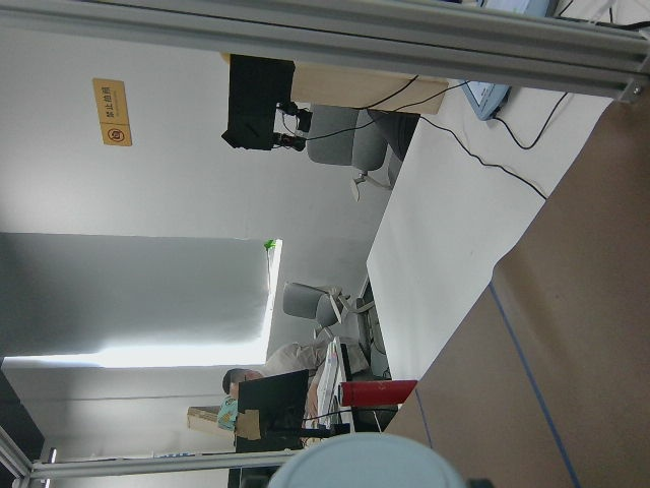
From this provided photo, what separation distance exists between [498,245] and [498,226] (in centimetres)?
3.9

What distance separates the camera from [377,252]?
1.705 meters

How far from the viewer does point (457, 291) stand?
111.7cm

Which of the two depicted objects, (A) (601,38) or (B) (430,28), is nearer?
(B) (430,28)

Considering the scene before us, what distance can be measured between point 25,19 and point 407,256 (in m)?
1.178

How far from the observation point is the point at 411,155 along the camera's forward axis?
4.634ft

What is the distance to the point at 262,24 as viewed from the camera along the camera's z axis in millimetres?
405

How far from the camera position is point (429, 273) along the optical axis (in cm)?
126.9

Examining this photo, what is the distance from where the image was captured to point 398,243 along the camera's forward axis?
1493mm

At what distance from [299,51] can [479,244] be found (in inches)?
28.50

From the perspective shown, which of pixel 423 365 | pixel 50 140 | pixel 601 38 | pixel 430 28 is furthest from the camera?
pixel 50 140

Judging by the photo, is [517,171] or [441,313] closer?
[517,171]

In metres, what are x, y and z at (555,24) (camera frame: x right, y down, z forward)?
(0.219, -0.208, 0.448)

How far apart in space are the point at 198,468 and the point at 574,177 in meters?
1.164

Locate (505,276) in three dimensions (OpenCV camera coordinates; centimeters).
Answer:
(28.4, 5.3, 74.6)

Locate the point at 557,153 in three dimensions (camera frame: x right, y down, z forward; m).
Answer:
(0.391, -0.152, 0.796)

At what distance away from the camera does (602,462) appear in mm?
552

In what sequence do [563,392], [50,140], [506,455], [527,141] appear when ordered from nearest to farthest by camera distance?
[563,392] → [506,455] → [527,141] → [50,140]

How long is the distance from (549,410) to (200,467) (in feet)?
3.168

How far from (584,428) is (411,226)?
86.2 cm

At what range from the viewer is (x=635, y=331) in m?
0.514

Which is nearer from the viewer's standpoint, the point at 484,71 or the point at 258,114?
the point at 484,71

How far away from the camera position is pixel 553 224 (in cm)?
64.7
